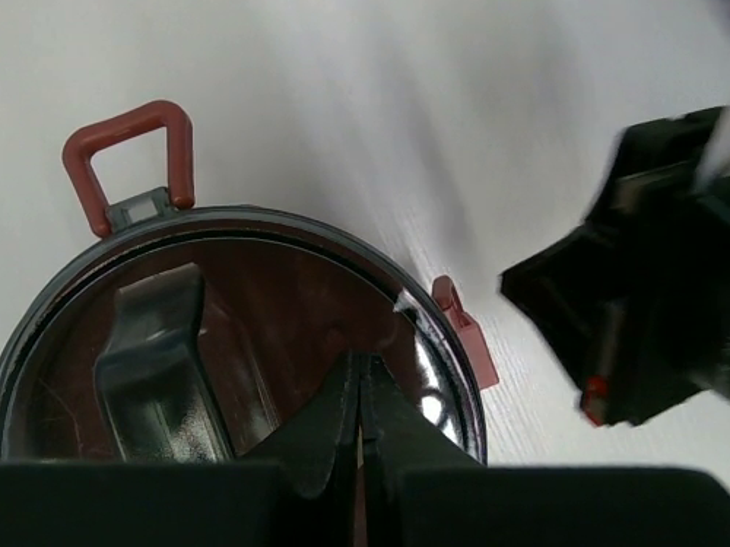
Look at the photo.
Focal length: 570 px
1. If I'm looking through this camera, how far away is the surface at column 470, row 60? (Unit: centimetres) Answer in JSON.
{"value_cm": 32.5}
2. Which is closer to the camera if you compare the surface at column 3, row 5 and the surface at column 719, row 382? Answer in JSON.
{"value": "surface at column 719, row 382"}
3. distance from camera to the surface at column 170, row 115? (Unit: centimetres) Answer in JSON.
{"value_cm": 18.1}
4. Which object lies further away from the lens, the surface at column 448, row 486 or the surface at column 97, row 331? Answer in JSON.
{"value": "surface at column 97, row 331"}
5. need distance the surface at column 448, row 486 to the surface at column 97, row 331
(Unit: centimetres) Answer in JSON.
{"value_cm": 16.3}
